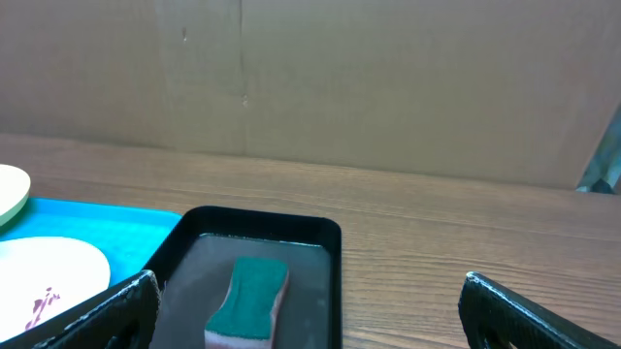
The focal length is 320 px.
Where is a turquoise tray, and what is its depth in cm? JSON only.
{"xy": [126, 231], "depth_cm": 39.5}
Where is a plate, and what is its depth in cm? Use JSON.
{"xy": [54, 268], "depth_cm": 32.2}
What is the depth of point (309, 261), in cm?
36.8
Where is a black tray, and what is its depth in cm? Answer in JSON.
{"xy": [218, 234], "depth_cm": 40.0}
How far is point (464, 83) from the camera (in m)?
0.531
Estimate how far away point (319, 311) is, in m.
0.304
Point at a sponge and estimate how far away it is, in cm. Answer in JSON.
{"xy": [240, 328], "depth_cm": 25.1}
